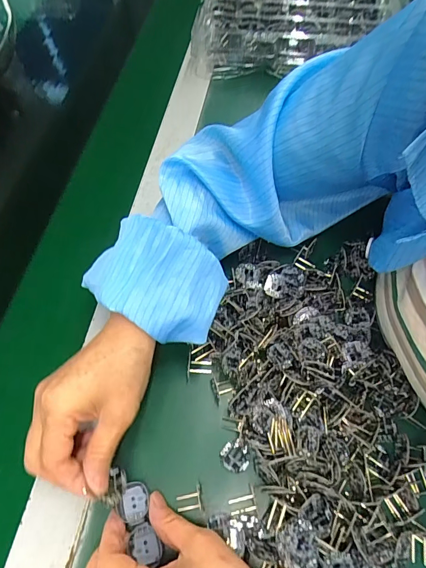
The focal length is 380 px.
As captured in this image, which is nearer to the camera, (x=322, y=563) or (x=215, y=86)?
(x=322, y=563)

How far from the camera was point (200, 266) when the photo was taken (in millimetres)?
301

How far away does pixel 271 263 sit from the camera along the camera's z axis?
375 millimetres

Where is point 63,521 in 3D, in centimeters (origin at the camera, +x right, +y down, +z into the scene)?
(-11.6, 18.4, 29.3)

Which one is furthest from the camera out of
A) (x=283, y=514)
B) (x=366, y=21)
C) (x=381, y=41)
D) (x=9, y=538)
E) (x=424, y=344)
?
(x=366, y=21)

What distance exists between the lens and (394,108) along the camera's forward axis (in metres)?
0.235

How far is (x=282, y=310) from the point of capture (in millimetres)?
344

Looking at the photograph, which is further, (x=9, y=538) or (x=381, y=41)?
(x=9, y=538)

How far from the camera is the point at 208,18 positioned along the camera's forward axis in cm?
52.7

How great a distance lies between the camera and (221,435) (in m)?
0.396

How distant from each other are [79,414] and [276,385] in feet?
0.534

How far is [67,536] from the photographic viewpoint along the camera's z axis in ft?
0.946

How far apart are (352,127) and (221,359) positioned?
20.4 cm

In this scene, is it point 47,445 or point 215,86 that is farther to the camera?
point 215,86

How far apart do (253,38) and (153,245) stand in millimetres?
382

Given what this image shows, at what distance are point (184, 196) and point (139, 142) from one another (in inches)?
36.41

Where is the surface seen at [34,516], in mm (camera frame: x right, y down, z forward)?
(-140, 182, 295)

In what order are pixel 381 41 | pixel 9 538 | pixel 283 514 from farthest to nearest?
pixel 9 538 → pixel 283 514 → pixel 381 41

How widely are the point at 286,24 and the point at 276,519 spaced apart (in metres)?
0.591

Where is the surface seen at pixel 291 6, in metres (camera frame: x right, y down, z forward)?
(0.113, -0.400, 0.546)

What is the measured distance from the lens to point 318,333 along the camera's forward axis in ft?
1.066

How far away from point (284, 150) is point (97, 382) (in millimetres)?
232

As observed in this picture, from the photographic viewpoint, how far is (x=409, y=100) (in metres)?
0.225
